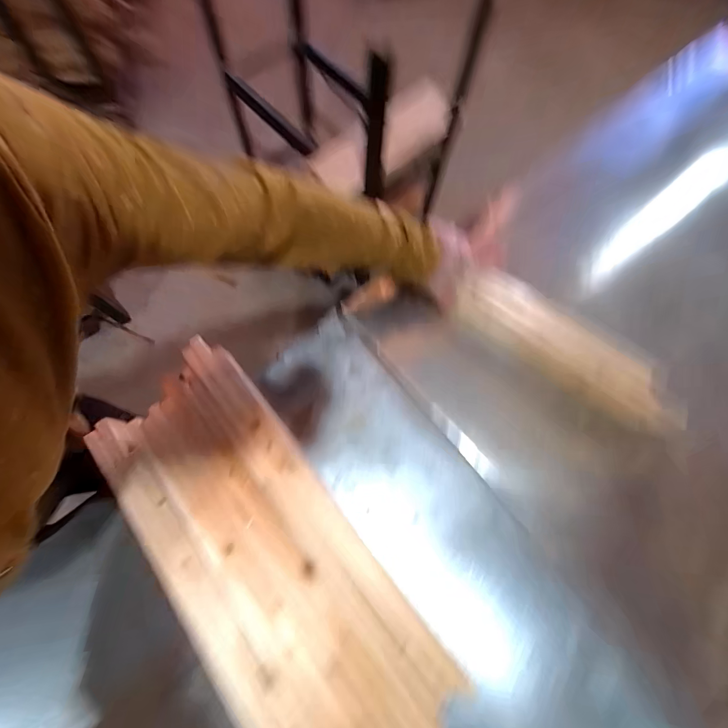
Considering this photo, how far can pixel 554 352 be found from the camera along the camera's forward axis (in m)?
0.501

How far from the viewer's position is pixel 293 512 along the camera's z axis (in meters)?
0.398

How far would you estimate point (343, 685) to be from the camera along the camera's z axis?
351 millimetres

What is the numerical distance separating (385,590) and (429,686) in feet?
0.316

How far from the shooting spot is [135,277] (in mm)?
1288

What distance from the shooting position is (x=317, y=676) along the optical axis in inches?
13.84

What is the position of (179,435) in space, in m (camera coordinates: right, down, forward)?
(-0.234, 0.091, 0.429)

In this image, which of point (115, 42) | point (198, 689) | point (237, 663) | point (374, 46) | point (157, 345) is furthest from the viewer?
point (115, 42)

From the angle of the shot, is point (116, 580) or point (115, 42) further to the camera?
point (115, 42)

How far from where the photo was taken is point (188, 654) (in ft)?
1.326

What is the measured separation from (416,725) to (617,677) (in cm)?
27.7

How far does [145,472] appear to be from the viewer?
1.322ft

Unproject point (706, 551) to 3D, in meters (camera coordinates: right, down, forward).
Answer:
(0.466, 0.255, 0.459)

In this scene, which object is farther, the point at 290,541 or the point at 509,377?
the point at 509,377

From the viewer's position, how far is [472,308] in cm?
50.9

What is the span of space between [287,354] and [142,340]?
109.1 cm

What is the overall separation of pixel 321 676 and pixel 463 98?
1448 millimetres

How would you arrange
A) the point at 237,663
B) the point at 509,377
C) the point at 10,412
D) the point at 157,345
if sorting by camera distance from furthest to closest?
1. the point at 157,345
2. the point at 509,377
3. the point at 237,663
4. the point at 10,412

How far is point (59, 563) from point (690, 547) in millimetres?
826

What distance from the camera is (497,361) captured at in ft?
1.739

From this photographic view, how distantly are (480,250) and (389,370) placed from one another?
228mm

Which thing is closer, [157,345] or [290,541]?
[290,541]

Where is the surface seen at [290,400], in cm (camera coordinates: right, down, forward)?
(-10.2, 5.0, 46.7)
